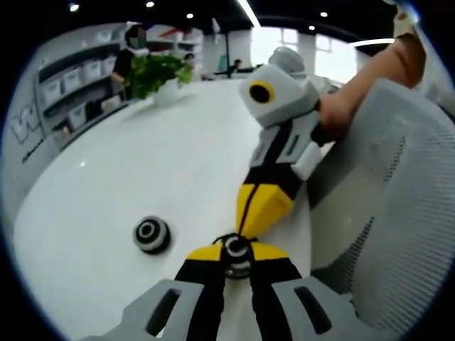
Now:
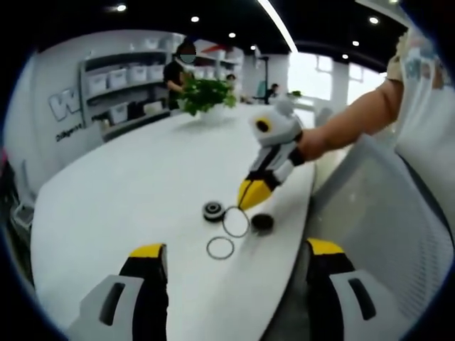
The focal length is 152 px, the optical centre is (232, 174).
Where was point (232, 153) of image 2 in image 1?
[186, 132]
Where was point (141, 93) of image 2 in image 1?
[98, 90]
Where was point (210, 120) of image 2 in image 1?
[163, 100]
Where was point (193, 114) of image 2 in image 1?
[144, 97]
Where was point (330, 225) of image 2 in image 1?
[352, 226]
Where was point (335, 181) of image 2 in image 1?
[348, 152]
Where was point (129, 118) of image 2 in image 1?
[87, 120]
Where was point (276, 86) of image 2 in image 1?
[238, 62]
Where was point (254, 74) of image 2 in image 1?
[215, 53]
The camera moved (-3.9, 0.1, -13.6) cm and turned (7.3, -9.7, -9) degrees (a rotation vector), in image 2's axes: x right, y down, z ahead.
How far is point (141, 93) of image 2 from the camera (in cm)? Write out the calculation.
In image 1: (98, 90)
Lens distortion: too large to triangulate
Depth by eye: about 209.9 cm
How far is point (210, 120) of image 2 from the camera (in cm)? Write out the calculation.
In image 1: (163, 100)
Lens distortion: too large to triangulate
Depth by eye: about 85.7 cm
